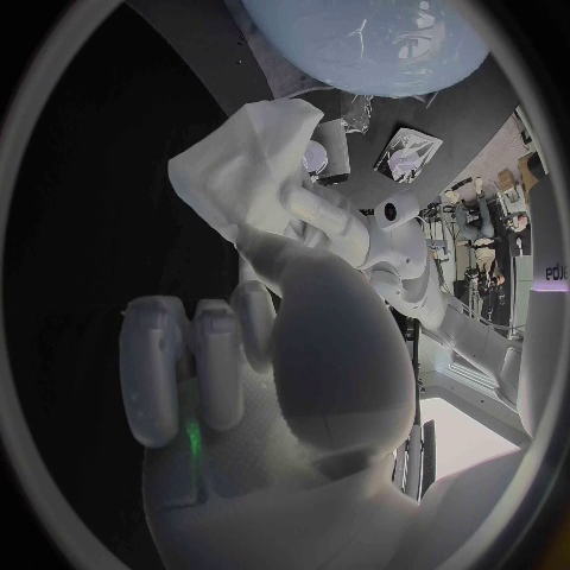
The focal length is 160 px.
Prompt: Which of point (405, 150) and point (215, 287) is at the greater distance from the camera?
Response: Point (215, 287), I'd say.

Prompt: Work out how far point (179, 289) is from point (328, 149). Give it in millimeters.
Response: About 561 millimetres, straight-line.

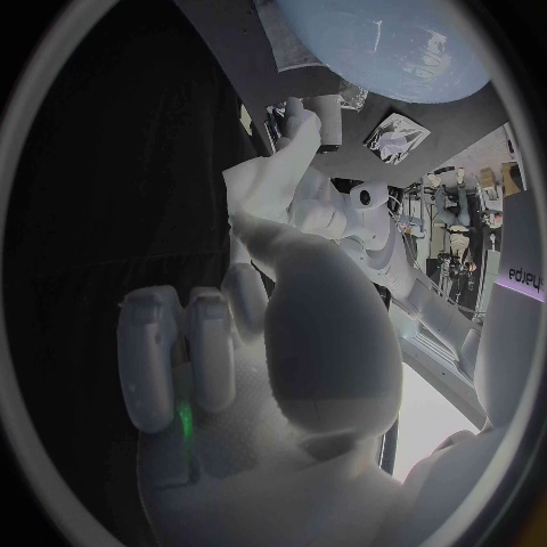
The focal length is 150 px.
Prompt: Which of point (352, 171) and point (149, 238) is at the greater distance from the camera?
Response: Point (352, 171), I'd say.

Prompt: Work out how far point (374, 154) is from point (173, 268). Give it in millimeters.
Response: About 769 millimetres, straight-line.

